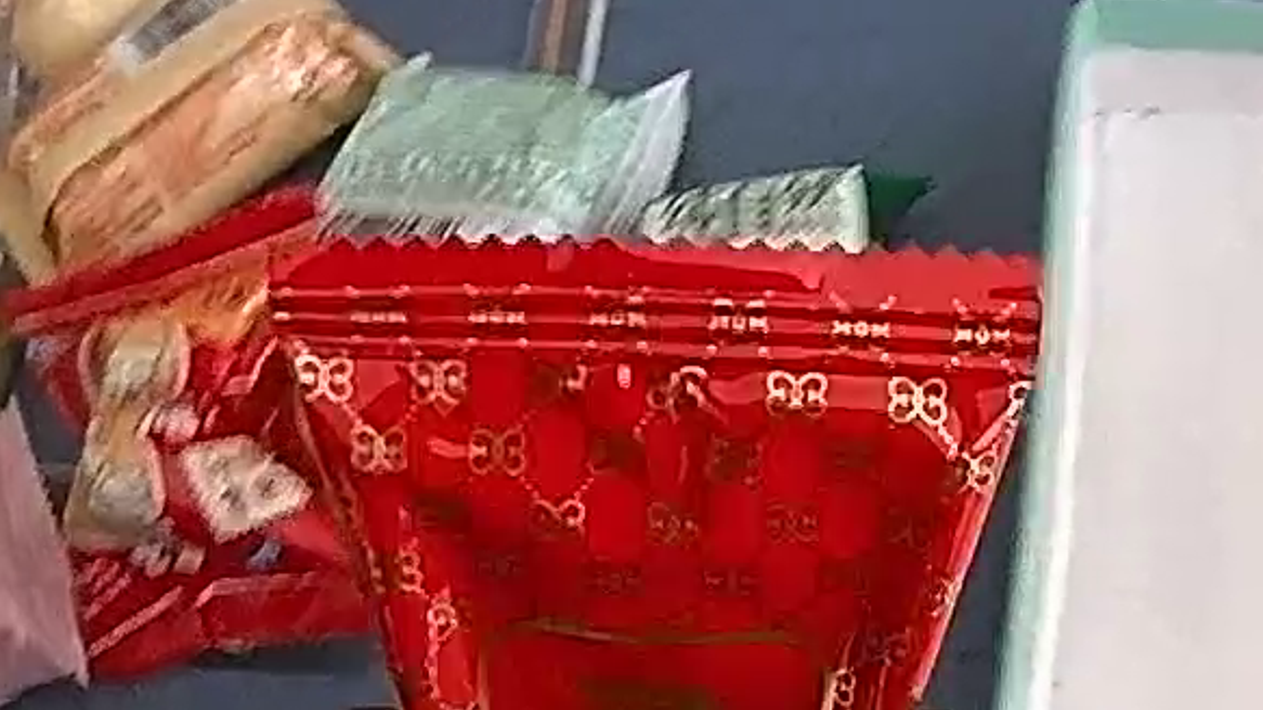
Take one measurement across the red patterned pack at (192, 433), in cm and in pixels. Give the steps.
Real size ≈ 7.6 cm
Opposite edges: (158, 249), (232, 651)
Size in the image = √((232 - 158)² + (651 - 249)²) = 409 px
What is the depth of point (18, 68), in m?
0.306
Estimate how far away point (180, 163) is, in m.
0.281
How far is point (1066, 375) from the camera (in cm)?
22.5
